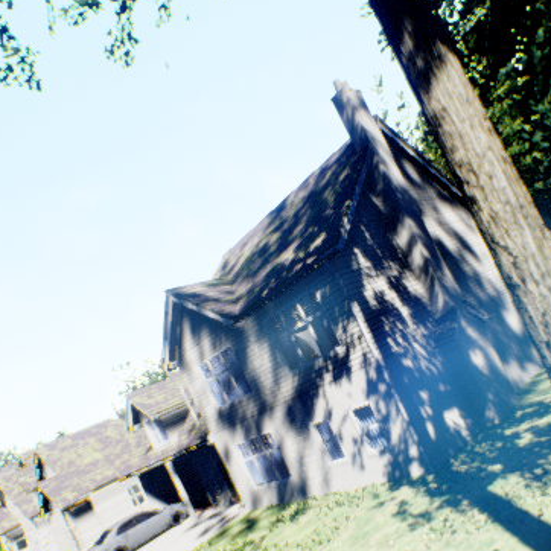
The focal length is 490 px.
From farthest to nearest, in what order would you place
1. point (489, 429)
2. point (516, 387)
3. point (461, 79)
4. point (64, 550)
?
point (64, 550)
point (516, 387)
point (489, 429)
point (461, 79)

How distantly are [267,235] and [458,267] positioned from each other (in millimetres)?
7900

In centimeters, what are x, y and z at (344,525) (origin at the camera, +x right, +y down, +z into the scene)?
(180, 663, 1198)

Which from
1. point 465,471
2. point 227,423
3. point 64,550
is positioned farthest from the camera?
point 64,550

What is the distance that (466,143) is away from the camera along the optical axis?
4.64 m

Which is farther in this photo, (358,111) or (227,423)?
(227,423)

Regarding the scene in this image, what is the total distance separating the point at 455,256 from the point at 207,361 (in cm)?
1057

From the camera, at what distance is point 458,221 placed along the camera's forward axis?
779 inches

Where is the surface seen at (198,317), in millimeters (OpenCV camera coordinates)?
(-2850, 1723, 19435)

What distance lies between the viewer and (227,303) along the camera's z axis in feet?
60.1

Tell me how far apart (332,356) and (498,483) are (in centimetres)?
630

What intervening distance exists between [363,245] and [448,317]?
12.1 ft

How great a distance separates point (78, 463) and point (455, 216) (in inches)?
1191

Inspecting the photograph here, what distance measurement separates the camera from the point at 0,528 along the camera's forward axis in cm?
4588

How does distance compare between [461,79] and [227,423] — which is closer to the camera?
[461,79]

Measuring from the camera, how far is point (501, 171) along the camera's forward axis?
452 centimetres

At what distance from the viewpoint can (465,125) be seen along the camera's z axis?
4.68m

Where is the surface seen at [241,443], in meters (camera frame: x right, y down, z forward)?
(-1.34, 6.75, 19.12)

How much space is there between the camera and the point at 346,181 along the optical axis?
1621cm

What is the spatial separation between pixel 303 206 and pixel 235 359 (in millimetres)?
6347

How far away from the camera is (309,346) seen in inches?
1045

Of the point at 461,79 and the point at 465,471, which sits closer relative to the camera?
the point at 461,79

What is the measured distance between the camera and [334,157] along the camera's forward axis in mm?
19493
